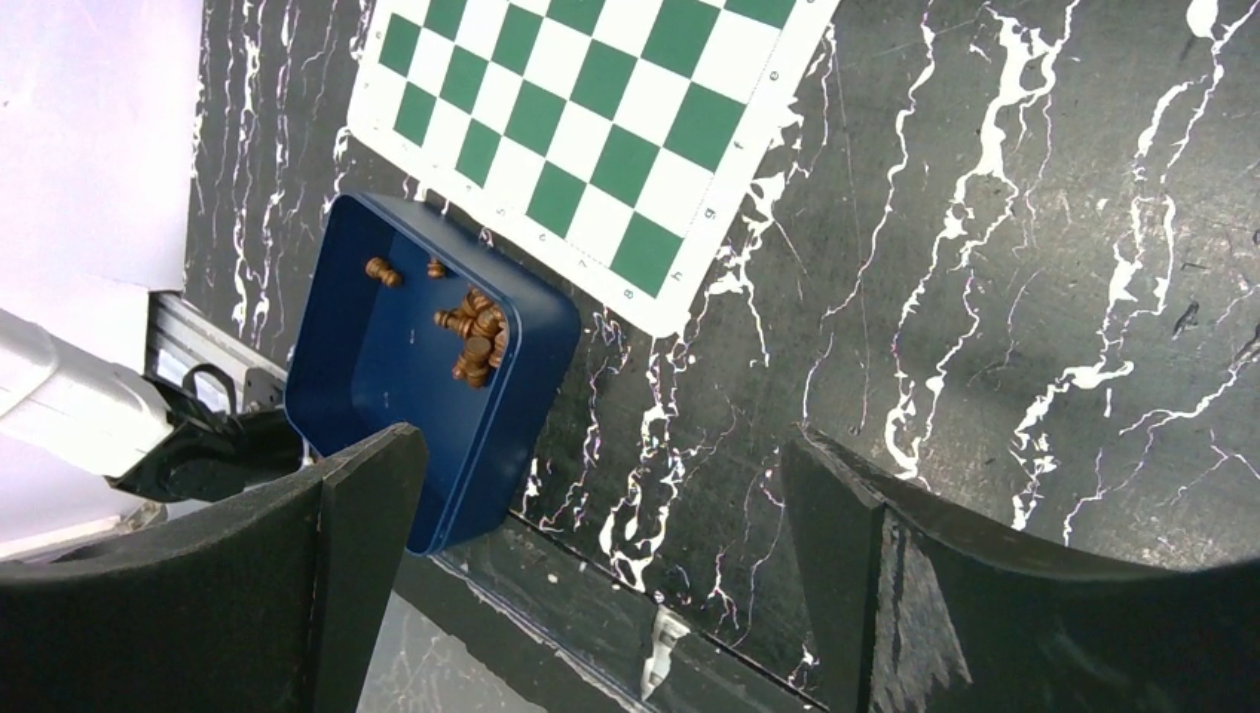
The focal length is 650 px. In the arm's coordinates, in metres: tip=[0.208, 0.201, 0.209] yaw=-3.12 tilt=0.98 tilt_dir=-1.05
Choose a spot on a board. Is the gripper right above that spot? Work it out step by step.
Board: at (580, 112)
Where the gripper would land: (842, 381)
Gap right in the image ≈ -0.153 m
Gap up in the image ≈ 0.153 m
Image right, in the arm's axes = (cos(yaw), sin(yaw)) = (cos(-3.12), sin(-3.12)) = (-1.000, -0.022)
Image up, in the arm's axes = (-sin(yaw), cos(yaw)) = (0.022, -1.000)
Move = gap right × image right + gap up × image up = -0.153 × (-1.000, -0.022) + 0.153 × (0.022, -1.000) = (0.156, -0.150) m
New position = tip + move = (0.208, 0.201) + (0.156, -0.150) = (0.364, 0.051) m
Length of the move = √(0.156² + (-0.150)²) = 0.216 m
Lined up (within 0.02 m)? 0.216 ≥ 0.02, so no
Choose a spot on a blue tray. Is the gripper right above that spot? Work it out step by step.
Blue tray: at (373, 352)
Where the gripper would land: (842, 381)
Gap right in the image ≈ -0.360 m
Gap up in the image ≈ 0.007 m
Image right, in the arm's axes = (cos(yaw), sin(yaw)) = (cos(-3.12), sin(-3.12)) = (-1.000, -0.022)
Image up, in the arm's axes = (-sin(yaw), cos(yaw)) = (0.022, -1.000)
Move = gap right × image right + gap up × image up = -0.360 × (-1.000, -0.022) + 0.007 × (0.022, -1.000) = (0.360, 0.001) m
New position = tip + move = (0.208, 0.201) + (0.360, 0.001) = (0.568, 0.202) m
Length of the move = √(0.360² + 0.001²) = 0.360 m
Lined up (within 0.02 m)? 0.360 ≥ 0.02, so no
